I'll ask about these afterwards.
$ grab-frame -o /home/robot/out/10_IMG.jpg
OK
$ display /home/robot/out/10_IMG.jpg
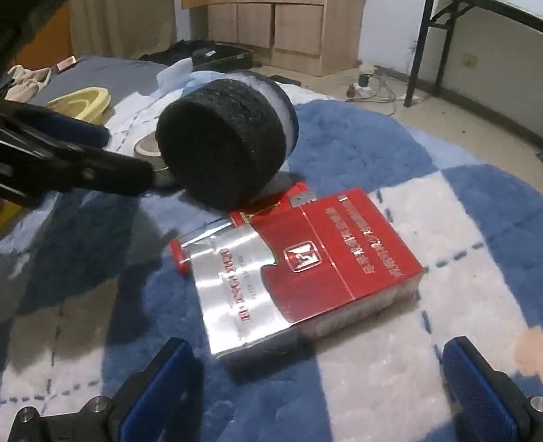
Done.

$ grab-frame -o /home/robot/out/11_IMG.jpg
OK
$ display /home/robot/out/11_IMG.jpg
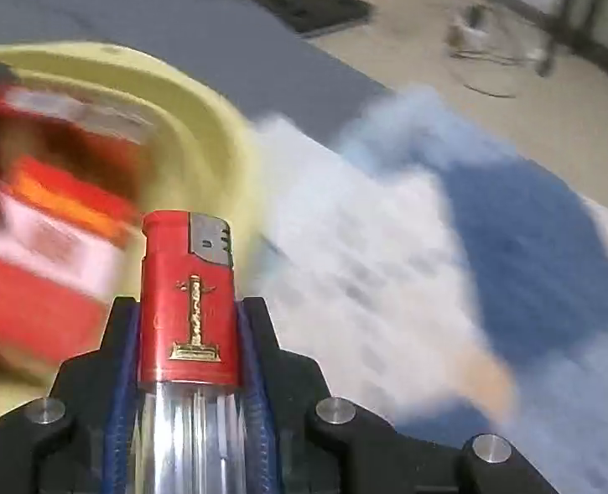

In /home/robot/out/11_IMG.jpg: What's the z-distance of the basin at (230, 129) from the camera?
Close to 27cm.

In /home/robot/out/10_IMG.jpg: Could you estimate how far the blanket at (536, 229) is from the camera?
Roughly 15cm.

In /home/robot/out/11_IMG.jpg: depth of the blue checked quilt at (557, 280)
Its depth is about 26cm.

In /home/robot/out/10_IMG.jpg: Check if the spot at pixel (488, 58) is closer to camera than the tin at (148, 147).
No

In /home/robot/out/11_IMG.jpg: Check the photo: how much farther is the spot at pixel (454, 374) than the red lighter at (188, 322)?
Looks like 11cm.

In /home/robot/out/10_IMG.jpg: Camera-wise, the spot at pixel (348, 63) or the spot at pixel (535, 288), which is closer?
The spot at pixel (535, 288) is closest.

